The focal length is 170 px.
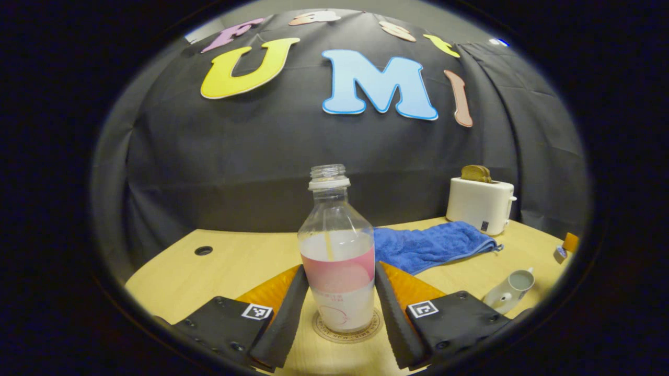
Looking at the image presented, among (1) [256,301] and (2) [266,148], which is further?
(2) [266,148]

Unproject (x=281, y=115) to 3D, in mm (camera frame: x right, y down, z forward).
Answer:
(-143, -226, 388)

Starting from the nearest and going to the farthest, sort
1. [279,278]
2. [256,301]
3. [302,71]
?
[256,301] → [279,278] → [302,71]

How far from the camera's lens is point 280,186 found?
1.388 feet

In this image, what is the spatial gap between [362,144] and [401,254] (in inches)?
12.45

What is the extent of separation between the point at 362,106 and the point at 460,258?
1.576ft

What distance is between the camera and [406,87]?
14.96 inches

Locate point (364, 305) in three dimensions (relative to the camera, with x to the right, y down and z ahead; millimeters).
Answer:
(26, 114, 112)

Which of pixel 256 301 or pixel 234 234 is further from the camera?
pixel 234 234

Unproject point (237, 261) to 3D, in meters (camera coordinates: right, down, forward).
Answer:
(-0.213, 0.175, 0.288)

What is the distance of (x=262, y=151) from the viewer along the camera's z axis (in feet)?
1.316

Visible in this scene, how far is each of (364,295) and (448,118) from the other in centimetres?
53.5

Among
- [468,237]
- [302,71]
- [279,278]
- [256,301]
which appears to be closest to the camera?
[256,301]

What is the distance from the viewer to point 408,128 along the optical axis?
0.416 meters

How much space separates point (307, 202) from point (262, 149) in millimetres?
202

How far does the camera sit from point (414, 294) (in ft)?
0.241

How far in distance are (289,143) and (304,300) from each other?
391mm

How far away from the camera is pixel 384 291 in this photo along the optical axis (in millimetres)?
88

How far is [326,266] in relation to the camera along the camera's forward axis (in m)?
0.101

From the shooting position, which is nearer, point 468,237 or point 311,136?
point 468,237

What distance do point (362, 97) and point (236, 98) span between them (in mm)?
368

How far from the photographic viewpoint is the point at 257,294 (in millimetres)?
78

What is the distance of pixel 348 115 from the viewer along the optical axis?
398 millimetres
